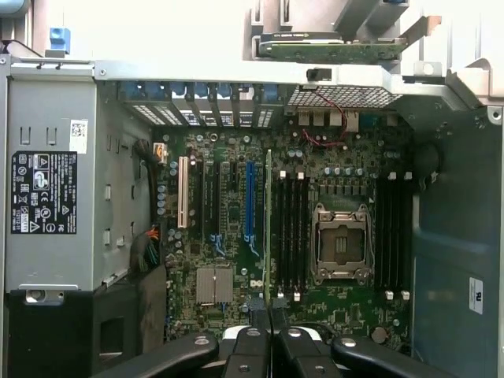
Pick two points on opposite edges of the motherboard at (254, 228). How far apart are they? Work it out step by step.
Physical size ≈ 30.6 cm
Edges: (160, 227), (406, 231)
Size in pixels = sqrt((406 - 160)^2 + (231 - 227)^2) = 246 px
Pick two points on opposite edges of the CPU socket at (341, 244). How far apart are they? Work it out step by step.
Physical size ≈ 8.2 cm
Edges: (341, 212), (341, 278)
Size in pixels = 278 - 212 = 66 px
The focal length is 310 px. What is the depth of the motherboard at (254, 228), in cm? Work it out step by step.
Depth = focal length * physical size / size in pixels = 310 * 30.6 / 246 = 38.6 cm
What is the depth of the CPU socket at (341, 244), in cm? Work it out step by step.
Depth = focal length * physical size / size in pixels = 310 * 8.2 / 66 = 38.5 cm
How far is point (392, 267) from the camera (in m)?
0.389
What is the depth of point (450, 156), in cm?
32.2
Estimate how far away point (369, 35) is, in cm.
40.7
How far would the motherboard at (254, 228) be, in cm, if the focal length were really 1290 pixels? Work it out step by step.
Depth = focal length * physical size / size in pixels = 1290 * 30.6 / 246 = 160.5 cm
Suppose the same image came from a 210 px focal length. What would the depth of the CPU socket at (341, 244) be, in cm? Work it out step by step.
Depth = focal length * physical size / size in pixels = 210 * 8.2 / 66 = 26.1 cm
